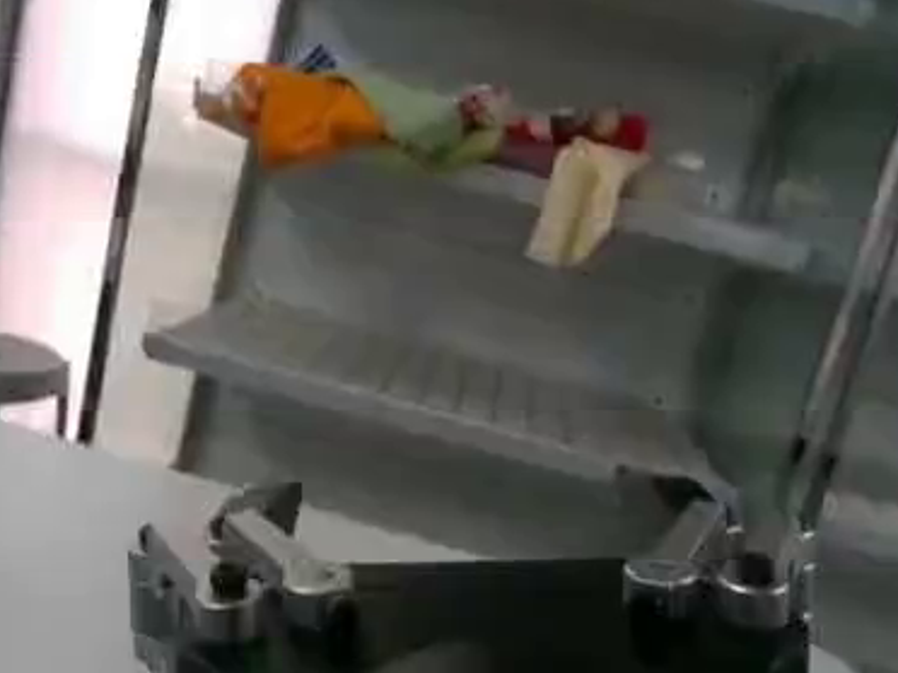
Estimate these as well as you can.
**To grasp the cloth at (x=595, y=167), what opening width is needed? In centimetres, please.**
9.5 centimetres

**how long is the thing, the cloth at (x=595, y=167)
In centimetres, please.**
17.5 centimetres

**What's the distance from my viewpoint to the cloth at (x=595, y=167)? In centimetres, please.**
109.6 centimetres

